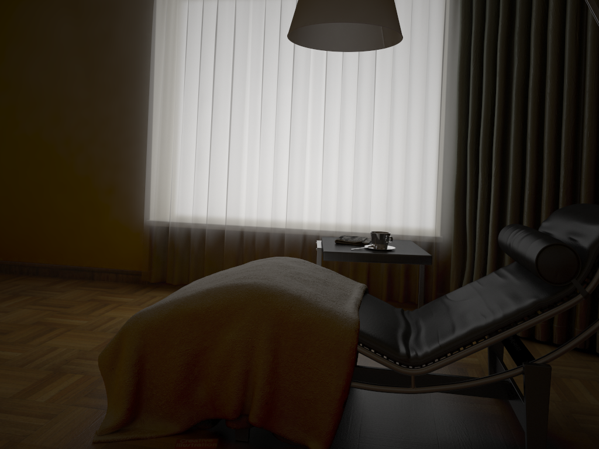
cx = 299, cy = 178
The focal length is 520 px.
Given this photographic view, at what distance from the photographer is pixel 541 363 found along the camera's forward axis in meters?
1.53

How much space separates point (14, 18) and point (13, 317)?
2.37 m

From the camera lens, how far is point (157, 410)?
173 centimetres

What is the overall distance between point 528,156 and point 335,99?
1.27 metres

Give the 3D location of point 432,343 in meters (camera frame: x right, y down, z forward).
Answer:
(0.43, 0.53, 1.66)

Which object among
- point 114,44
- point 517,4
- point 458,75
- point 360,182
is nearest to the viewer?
point 517,4

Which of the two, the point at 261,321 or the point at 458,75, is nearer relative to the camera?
the point at 261,321

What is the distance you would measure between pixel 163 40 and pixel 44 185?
1.46 meters

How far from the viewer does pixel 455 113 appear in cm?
334

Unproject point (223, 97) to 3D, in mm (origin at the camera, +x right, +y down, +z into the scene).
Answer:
(-535, -566, 3620)

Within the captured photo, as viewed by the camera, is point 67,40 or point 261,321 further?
point 67,40

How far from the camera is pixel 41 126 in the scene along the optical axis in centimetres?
396

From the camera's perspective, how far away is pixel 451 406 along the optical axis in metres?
1.99

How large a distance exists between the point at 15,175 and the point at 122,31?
140 centimetres

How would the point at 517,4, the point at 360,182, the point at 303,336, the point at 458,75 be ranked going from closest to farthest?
the point at 303,336
the point at 517,4
the point at 458,75
the point at 360,182

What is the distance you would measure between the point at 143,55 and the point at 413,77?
6.41ft

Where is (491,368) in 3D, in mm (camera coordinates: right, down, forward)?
(787, 783, 2122)

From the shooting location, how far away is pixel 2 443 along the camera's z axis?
5.30 ft

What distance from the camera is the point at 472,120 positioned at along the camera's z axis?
3124 millimetres

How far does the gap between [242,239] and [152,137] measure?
0.98 m

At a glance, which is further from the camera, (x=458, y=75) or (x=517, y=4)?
(x=458, y=75)

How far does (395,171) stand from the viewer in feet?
11.2

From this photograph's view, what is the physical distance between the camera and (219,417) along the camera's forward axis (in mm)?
1680
